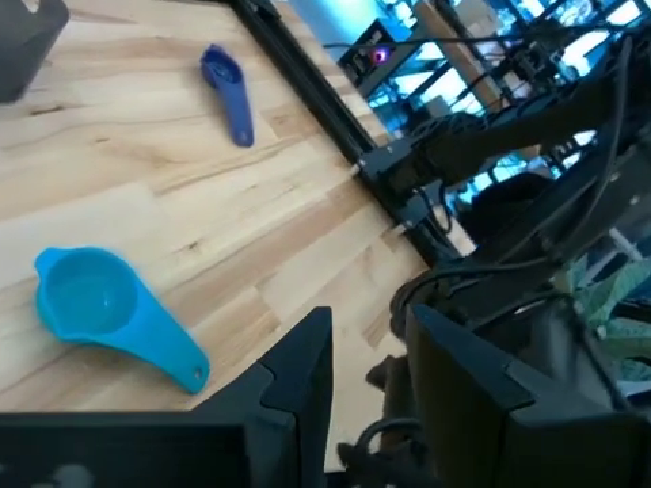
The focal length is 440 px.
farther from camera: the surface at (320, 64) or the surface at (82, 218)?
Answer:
the surface at (320, 64)
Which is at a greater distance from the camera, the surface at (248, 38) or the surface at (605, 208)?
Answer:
the surface at (248, 38)
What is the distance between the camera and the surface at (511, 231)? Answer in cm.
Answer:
32.5 cm
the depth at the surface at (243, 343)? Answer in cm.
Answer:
36.9 cm
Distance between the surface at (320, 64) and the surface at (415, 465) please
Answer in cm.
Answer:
70.1 cm
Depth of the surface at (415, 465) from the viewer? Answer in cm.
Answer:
23.5 cm
